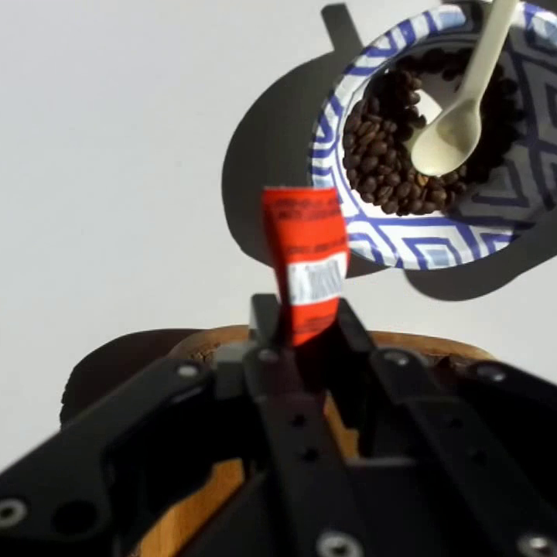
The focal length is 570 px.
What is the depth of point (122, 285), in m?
0.38
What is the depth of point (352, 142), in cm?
32.2
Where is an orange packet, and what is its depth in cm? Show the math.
Position in the image: (304, 219)
Edge pixels: (297, 188), (323, 329)
Size in pixels = sqrt((323 - 297)**2 + (329 - 188)**2) = 143 px
Physical size ~ 3.7 cm
Depth = focal length * physical size / size in pixels = 570 * 3.7 / 143 = 14.7 cm
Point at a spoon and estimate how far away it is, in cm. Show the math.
Position in the image: (445, 141)
Edge pixels: (425, 174), (506, 37)
Size in pixels = sqrt((506 - 425)**2 + (174 - 37)**2) = 159 px
Physical size ~ 8.5 cm
Depth = focal length * physical size / size in pixels = 570 * 8.5 / 159 = 30.5 cm
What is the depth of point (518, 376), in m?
0.12
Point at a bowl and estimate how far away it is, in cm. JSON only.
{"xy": [435, 240], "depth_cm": 33.8}
